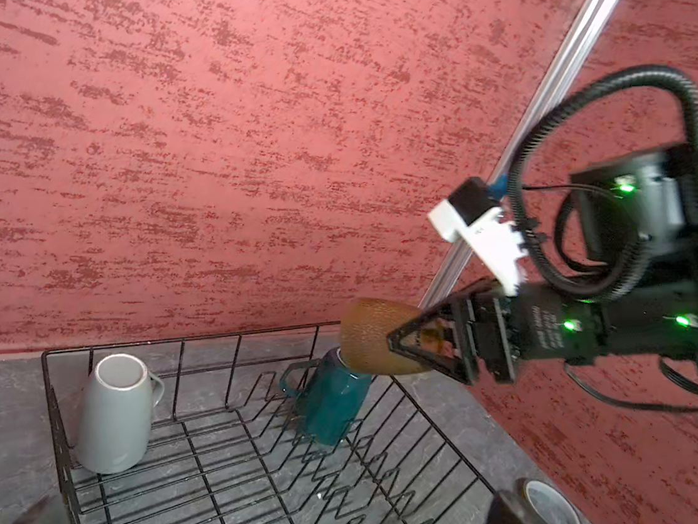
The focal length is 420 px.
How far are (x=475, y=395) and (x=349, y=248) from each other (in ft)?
1.44

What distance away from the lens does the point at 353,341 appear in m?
0.42

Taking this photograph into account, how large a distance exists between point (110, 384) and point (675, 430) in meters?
0.82

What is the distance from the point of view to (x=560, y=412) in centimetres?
85.7

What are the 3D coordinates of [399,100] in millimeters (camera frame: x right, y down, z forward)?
(70, -231, 682)

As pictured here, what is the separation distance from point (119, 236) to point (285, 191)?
0.818 feet

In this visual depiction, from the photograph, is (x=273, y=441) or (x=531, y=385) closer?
(x=273, y=441)

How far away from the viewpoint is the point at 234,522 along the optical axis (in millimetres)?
467

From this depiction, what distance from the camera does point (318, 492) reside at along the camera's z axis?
1.817ft

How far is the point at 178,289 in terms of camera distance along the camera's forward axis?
628mm

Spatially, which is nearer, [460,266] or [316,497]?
[316,497]

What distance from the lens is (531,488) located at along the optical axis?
0.74 meters

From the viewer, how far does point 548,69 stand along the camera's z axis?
2.827 feet

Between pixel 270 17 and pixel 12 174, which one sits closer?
pixel 12 174

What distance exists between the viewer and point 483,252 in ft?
1.18

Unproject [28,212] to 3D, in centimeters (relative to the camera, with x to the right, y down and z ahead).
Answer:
(-38.1, -5.6, 44.7)

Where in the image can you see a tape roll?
[552,507]

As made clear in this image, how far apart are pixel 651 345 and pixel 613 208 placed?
0.09 meters
